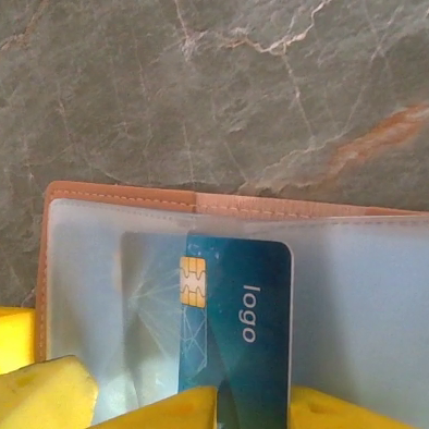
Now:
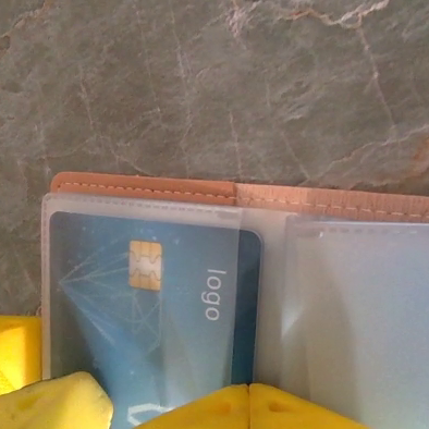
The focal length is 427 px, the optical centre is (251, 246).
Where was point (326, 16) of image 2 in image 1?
[258, 45]
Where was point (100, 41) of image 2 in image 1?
[75, 63]
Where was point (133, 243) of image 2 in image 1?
moved
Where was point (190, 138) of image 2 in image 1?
[150, 148]
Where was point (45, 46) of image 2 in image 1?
[27, 66]
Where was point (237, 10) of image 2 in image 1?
[188, 38]
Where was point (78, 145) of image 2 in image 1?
[57, 154]
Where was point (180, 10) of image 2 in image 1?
[141, 37]
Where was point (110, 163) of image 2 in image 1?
[84, 170]
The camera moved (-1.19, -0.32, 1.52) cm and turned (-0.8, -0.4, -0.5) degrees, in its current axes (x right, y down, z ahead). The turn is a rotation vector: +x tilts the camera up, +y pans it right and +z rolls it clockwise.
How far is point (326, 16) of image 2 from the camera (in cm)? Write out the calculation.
Same point in image 1: (258, 45)
Lens distortion: small
With the camera's turn undone = (258, 45) rotated by (0.8, 0.4, 0.5) degrees = (263, 38)
Disparity in x = 263 − 326 = -63 px
Pixels from centre = 263 − 251 = 12 px
Depth = (focal length × move right − pixels from centre × move ahead) / disparity = (427 × (-1.19) − 12 × 1.52) / (-63) = (-508.13 − 18.24) / (-63) = -526.37 / (-63) = 8.4 cm
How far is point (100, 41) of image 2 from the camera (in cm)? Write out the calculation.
Same point in image 1: (75, 63)
Lens distortion: small
With the camera's turn undone = (75, 63) rotated by (0.8, 0.4, 0.5) degrees = (79, 55)
Disparity in x = 79 − 100 = -21 px
Pixels from centre = 79 − 251 = -172 px
Depth = (focal length × move right − pixels from centre × move ahead) / disparity = (427 × (-1.19) − (-172) × 1.52) / (-21) = (-508.13 − (-261.44)) / (-21) = -246.69 / (-21) = 11.7 cm
